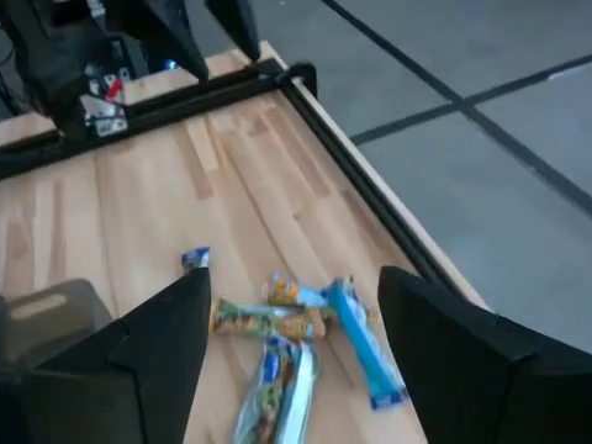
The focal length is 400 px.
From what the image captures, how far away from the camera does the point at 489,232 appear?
1.538 metres

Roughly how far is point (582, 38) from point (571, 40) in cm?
5.8

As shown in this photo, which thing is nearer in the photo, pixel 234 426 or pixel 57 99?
pixel 234 426

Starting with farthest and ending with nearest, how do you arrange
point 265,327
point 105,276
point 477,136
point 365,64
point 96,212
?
1. point 365,64
2. point 477,136
3. point 96,212
4. point 105,276
5. point 265,327

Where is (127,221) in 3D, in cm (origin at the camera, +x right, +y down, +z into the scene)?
(-24.2, -0.1, 55.8)

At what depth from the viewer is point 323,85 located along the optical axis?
87.16 inches

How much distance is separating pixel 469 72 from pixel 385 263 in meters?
2.071

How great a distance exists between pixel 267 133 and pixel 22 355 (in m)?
0.456

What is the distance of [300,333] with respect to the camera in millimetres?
420

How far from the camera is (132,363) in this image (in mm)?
57

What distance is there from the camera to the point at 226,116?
2.286 feet

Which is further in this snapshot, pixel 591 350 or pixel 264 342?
pixel 591 350

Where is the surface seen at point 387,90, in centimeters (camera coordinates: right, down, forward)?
(47.7, -68.9, 214.3)

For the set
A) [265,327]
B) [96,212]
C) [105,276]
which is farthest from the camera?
[96,212]

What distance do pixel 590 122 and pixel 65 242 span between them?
7.130 ft

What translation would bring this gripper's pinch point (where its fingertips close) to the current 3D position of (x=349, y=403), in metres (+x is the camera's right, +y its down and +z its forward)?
(0.049, 0.158, 0.283)

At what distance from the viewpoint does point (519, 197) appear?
1.632m

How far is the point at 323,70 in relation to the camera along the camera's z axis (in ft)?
7.561

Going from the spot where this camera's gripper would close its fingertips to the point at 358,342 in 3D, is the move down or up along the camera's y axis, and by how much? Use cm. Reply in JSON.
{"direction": "down", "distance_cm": 9.7}

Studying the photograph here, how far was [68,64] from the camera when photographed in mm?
573

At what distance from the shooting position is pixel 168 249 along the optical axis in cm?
52.2

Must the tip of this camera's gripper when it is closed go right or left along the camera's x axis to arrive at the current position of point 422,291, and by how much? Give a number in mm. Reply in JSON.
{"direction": "right", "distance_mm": 26}

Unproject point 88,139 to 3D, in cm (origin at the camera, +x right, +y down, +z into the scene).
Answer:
(-35.4, -14.0, 65.6)

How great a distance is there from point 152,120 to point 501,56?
222.9 cm

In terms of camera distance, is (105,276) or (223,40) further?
(223,40)

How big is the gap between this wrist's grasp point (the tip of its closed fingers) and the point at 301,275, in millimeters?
378

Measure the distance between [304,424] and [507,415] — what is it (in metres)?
0.332
